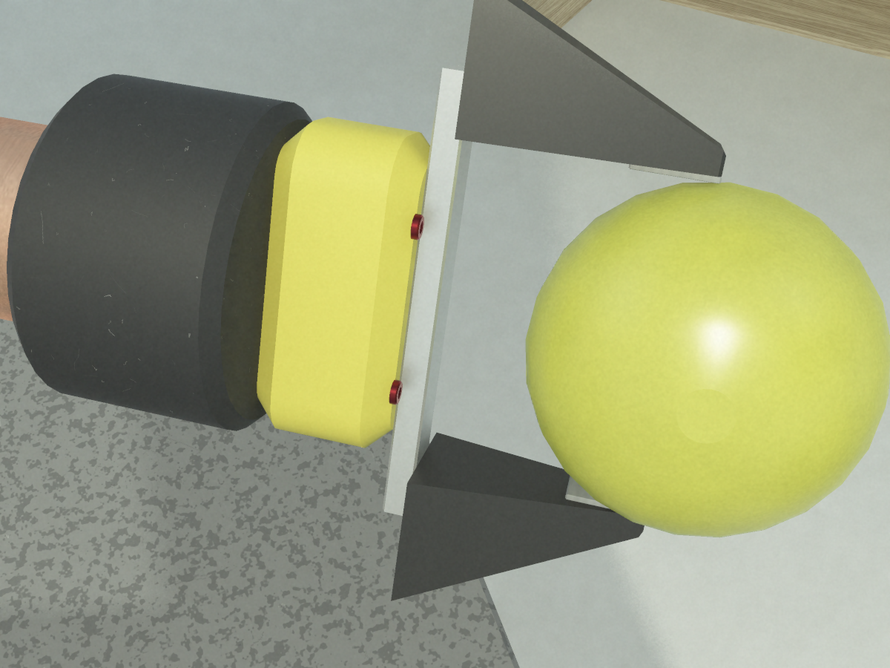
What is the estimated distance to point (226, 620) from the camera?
12.70 inches

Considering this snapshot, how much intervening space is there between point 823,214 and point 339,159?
1562 millimetres

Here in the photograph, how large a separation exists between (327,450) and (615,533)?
165 mm

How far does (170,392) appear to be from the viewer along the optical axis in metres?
0.197

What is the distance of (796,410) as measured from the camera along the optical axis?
0.548ft

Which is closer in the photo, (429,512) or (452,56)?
(429,512)

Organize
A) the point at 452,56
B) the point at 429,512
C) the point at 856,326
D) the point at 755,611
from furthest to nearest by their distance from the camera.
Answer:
the point at 452,56 > the point at 755,611 > the point at 429,512 > the point at 856,326

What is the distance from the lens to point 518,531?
0.210 metres

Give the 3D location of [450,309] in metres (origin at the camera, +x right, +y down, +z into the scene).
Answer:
(0.008, -0.036, 1.508)

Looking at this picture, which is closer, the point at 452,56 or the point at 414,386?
the point at 414,386

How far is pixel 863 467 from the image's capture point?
1376 millimetres

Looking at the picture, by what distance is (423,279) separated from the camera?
203 mm

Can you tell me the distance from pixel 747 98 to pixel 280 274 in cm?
170.1

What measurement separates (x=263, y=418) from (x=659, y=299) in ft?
0.722

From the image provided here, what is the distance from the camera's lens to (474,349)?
1.470 meters

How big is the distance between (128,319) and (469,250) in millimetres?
1390

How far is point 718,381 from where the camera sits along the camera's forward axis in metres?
0.167

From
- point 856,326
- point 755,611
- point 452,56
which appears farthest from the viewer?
point 452,56

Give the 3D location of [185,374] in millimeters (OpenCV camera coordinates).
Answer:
(-48, 8, 191)

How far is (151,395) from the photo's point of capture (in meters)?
0.200

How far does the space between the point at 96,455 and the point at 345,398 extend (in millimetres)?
182

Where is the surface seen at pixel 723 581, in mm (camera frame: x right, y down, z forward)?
(348, 309, 1285)
